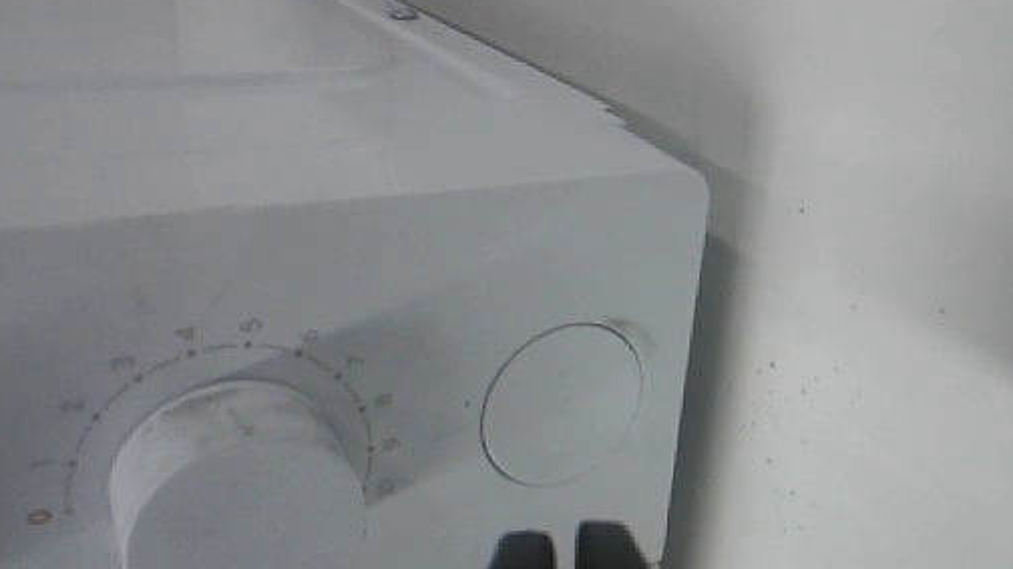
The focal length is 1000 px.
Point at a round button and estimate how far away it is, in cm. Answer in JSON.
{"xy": [561, 403], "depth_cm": 18.9}
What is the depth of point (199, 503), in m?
0.15
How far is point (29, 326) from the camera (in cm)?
14.3
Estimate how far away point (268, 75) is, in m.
0.22
